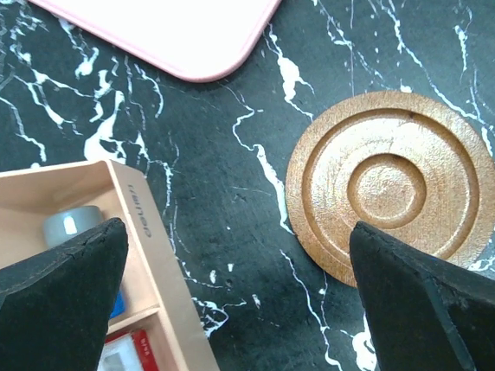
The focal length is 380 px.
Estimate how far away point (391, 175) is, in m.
0.204
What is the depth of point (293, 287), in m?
0.209
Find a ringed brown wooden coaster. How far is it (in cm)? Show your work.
Location: (391, 166)
Edges: (287, 202), (494, 166)
Size in pixels = √((494 − 287)² + (202 − 166)²) = 210 px
True size ≈ 10.8 cm
Distance = focal length × true size ÷ size in pixels = 380 × 10.8 ÷ 210 = 19.5 cm
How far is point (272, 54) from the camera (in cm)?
23.0
